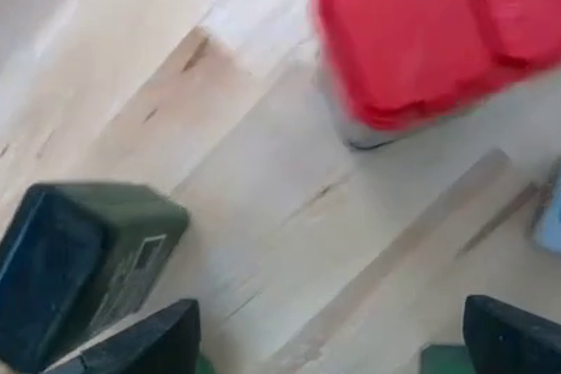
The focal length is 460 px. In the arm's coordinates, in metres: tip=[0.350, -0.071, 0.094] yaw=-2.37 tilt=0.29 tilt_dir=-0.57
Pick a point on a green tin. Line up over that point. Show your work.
Green tin: pixel (71, 268)
Where the gripper would land: (322, 266)
Error right in the picture ≈ -0.074 m
Error up in the picture ≈ 0.009 m
Picture right, in the arm's axes = (cos(yaw), sin(yaw)) = (cos(-2.37), sin(-2.37)) = (-0.717, -0.697)
Picture up, in the arm's axes = (-sin(yaw), cos(yaw)) = (0.697, -0.717)
Move = error right · picture right + error up · picture up = -0.074 · (-0.717, -0.697) + 0.009 · (0.697, -0.717) = (0.059, 0.045) m
New position = tip + move = (0.350, -0.071) + (0.059, 0.045) = (0.409, -0.026) m
Distance to move = √(0.059² + 0.045²) = 0.074 m
Lined up before moving (within 0.02 m)? 0.074 ≥ 0.02, so no
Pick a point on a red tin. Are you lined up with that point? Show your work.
Red tin: pixel (448, 37)
Where the gripper would land: (322, 266)
Error right in the picture ≈ 0.032 m
Error up in the picture ≈ 0.069 m
Picture right, in the arm's axes = (cos(yaw), sin(yaw)) = (cos(-2.37), sin(-2.37)) = (-0.717, -0.697)
Picture up, in the arm's axes = (-sin(yaw), cos(yaw)) = (0.697, -0.717)
Move = error right · picture right + error up · picture up = 0.032 · (-0.717, -0.697) + 0.069 · (0.697, -0.717) = (0.025, -0.072) m
New position = tip + move = (0.350, -0.071) + (0.025, -0.072) = (0.375, -0.143) m
Distance to move = √(0.025² + (-0.072)²) = 0.076 m
Lined up (within 0.02 m)? 0.076 ≥ 0.02, so no
